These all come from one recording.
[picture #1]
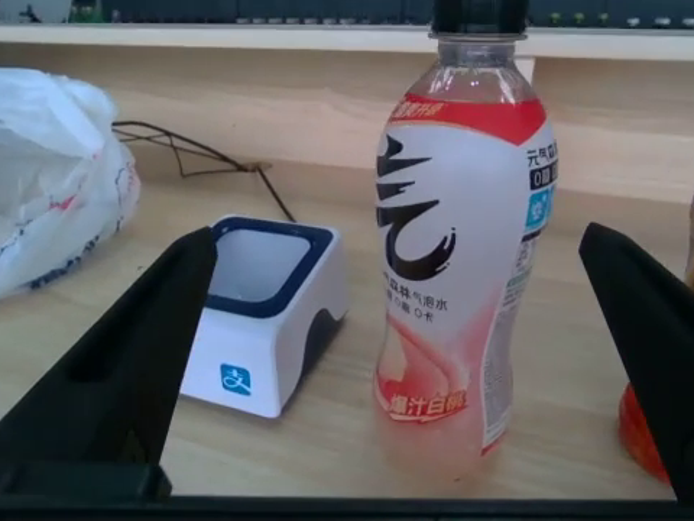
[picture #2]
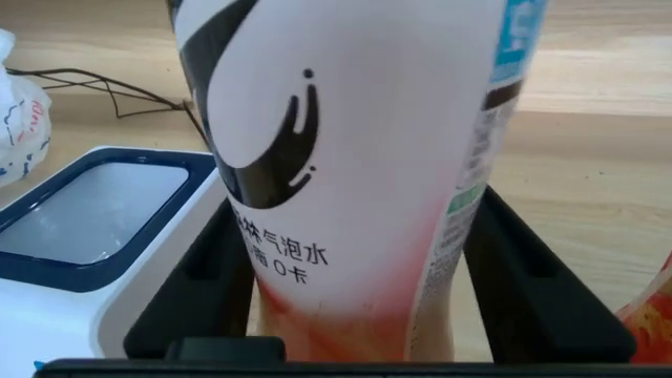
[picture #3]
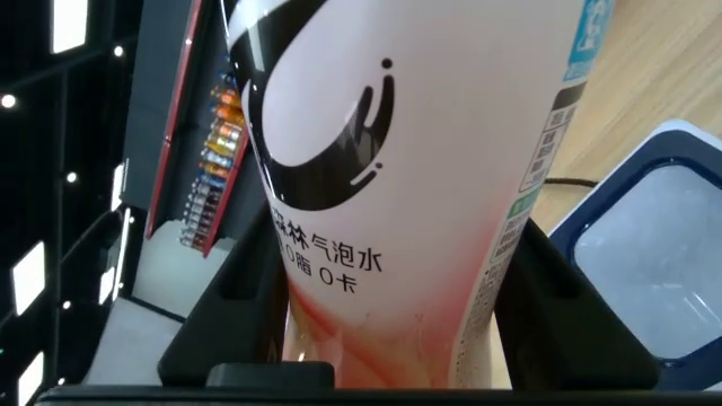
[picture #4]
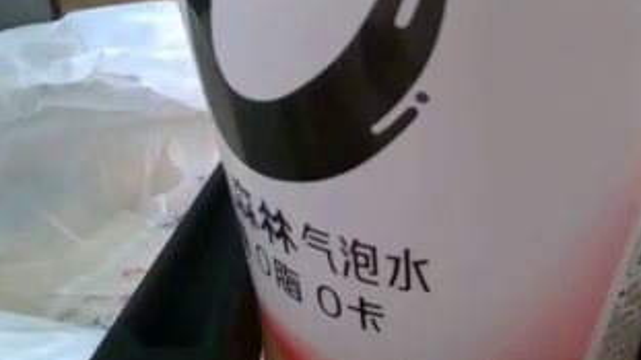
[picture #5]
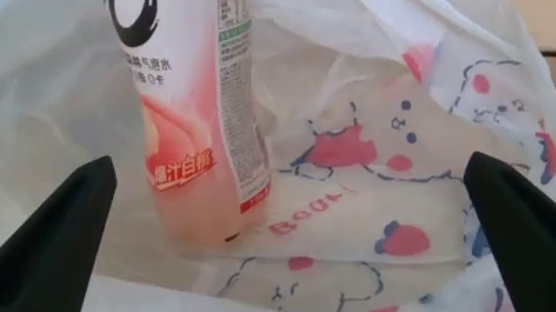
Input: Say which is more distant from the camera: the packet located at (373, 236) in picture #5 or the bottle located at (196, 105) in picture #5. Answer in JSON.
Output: {"answer": "packet"}
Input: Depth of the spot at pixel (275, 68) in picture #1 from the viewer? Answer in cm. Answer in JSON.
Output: {"answer_cm": 60.4}
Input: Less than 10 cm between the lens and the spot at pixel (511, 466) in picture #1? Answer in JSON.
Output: {"answer": false}
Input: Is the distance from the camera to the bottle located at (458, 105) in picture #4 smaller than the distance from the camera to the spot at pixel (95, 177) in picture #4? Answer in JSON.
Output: {"answer": true}
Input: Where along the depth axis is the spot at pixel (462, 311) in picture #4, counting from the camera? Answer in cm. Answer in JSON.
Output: {"answer_cm": 7.2}
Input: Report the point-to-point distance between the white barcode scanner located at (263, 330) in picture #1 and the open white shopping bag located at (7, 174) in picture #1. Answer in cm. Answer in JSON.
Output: {"answer_cm": 46.4}
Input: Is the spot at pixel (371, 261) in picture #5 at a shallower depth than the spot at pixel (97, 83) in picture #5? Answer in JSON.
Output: {"answer": true}
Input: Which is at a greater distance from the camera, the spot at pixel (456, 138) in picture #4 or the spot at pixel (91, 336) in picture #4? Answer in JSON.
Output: {"answer": "spot at pixel (91, 336) in picture #4"}
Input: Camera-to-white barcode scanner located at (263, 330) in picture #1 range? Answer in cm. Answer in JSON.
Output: {"answer_cm": 23.6}
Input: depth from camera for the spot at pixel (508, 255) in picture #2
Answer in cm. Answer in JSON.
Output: {"answer_cm": 8.7}
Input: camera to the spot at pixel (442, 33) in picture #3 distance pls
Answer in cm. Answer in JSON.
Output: {"answer_cm": 5.0}
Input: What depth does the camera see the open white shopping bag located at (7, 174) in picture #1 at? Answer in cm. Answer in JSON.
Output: {"answer_cm": 53.4}
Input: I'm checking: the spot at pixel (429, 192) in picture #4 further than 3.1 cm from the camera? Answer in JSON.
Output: {"answer": true}
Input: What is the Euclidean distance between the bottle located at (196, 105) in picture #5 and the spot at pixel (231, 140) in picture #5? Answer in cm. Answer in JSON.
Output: {"answer_cm": 2.5}
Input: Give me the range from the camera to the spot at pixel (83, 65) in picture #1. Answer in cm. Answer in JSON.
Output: {"answer_cm": 70.0}
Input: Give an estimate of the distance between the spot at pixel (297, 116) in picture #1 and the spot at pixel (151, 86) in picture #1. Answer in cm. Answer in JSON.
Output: {"answer_cm": 22.7}
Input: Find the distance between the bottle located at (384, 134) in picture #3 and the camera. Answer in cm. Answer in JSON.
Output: {"answer_cm": 5.8}
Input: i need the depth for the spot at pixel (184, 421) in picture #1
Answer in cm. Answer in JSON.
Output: {"answer_cm": 26.3}
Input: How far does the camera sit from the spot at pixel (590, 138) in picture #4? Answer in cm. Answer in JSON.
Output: {"answer_cm": 6.0}
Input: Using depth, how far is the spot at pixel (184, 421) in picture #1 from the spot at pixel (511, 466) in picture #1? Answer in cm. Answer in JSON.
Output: {"answer_cm": 17.4}
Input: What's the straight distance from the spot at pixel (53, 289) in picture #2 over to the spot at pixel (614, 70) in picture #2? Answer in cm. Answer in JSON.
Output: {"answer_cm": 49.1}
